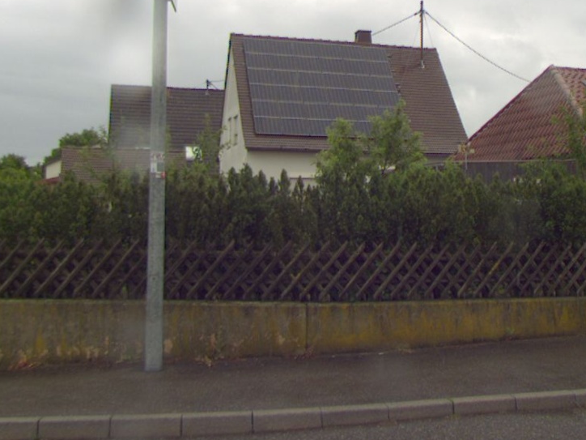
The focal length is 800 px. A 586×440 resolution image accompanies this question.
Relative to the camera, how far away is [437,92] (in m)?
33.9

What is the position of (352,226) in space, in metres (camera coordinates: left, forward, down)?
(-0.61, 8.18, 0.06)

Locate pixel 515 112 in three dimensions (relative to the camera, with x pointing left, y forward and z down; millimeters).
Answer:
(-6343, 22596, -2945)

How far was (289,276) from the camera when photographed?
7.89 metres

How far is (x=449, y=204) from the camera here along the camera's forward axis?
27.4 feet

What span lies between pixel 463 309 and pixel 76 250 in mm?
3920

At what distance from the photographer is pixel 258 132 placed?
99.4 feet

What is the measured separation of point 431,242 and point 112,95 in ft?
154

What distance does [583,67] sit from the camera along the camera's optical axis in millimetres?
21973

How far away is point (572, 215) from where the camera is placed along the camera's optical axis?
8.56 meters

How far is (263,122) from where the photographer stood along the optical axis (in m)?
30.6

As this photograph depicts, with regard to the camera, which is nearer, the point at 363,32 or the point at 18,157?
the point at 363,32

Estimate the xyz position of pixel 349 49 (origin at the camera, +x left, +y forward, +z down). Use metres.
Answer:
(-2.44, 34.22, -7.06)

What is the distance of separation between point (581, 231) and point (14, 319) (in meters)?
5.93

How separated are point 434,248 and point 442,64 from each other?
1097 inches

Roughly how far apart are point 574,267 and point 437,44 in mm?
28254

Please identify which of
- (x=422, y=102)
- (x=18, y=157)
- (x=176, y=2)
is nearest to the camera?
(x=176, y=2)

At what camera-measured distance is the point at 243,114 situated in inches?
1212

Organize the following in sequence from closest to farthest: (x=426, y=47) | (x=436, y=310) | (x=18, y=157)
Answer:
(x=436, y=310) → (x=426, y=47) → (x=18, y=157)

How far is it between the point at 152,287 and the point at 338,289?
74.3 inches

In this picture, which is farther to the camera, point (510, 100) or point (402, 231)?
point (510, 100)

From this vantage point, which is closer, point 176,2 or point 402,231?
point 176,2

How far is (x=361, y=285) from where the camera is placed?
820cm
